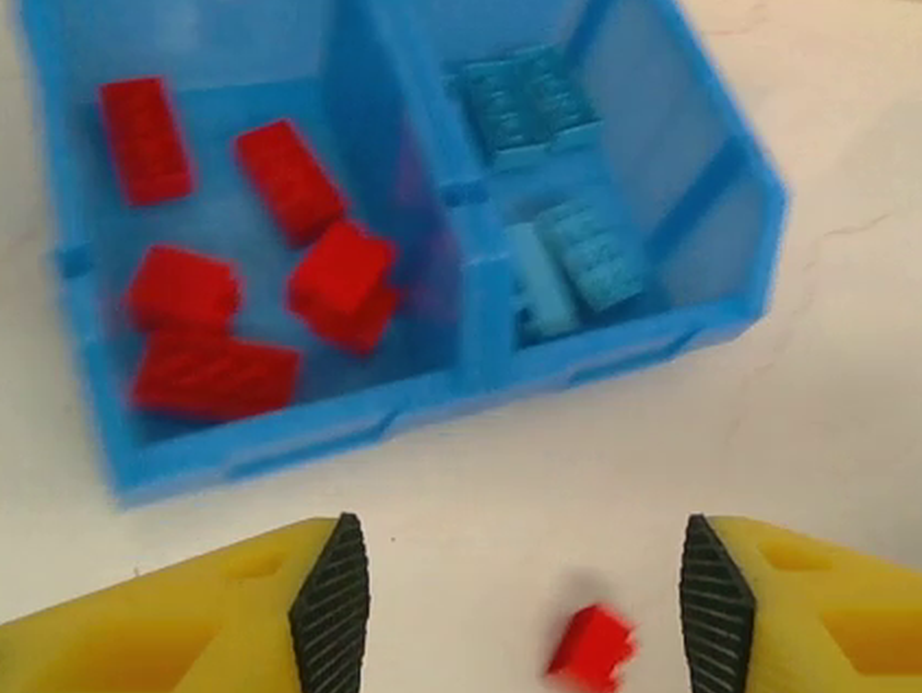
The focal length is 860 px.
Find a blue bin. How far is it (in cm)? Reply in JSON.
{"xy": [337, 20], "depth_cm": 44.2}
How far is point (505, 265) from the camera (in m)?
0.344
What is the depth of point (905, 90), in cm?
64.4
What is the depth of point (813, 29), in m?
0.651
